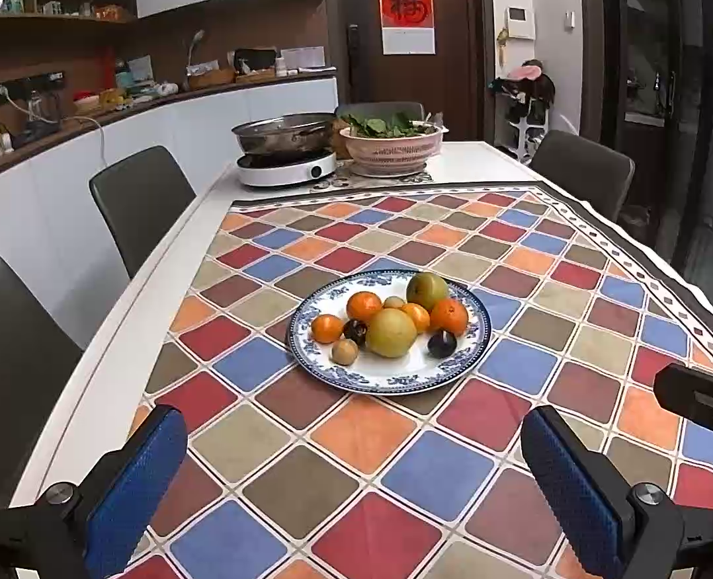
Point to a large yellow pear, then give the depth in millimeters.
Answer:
[390,332], 383 millimeters

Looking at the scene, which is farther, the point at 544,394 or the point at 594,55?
the point at 594,55

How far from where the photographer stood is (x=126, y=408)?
1.173 ft

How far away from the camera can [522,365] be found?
38.1 cm

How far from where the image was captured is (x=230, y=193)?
931mm

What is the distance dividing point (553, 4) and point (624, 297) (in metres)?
2.143

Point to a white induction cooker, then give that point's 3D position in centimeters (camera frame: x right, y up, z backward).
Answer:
(286, 168), at (-15.6, 27.1, -87.6)

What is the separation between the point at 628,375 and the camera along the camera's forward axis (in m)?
0.348

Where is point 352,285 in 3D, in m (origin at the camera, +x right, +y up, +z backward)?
(-0.005, 0.005, -0.512)

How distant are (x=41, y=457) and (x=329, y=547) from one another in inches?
11.91

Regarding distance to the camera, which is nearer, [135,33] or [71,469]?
[71,469]

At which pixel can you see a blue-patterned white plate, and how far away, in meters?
(392, 377), 0.374 meters

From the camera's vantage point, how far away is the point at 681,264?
1.278 metres

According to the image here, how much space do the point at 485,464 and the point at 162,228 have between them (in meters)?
0.933

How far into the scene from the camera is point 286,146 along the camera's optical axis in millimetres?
872

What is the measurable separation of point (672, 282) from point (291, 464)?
0.587 metres

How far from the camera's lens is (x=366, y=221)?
0.718 meters

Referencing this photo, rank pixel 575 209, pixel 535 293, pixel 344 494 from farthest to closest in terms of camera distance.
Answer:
pixel 575 209, pixel 535 293, pixel 344 494

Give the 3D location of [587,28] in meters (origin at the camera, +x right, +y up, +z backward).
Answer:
(1.137, 1.286, -1.457)

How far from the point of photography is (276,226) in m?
0.727
